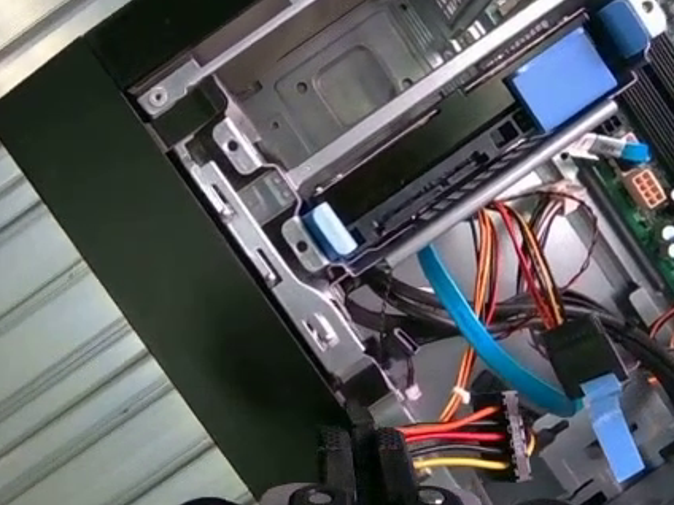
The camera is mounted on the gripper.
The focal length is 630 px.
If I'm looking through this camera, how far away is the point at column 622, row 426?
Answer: Around 152 mm.
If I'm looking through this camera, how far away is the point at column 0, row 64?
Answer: Around 336 mm.
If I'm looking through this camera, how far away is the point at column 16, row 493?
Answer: Around 357 mm.
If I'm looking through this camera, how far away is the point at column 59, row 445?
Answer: Around 355 mm.
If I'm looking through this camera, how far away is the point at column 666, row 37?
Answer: Around 316 mm.
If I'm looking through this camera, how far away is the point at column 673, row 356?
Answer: Around 307 mm.
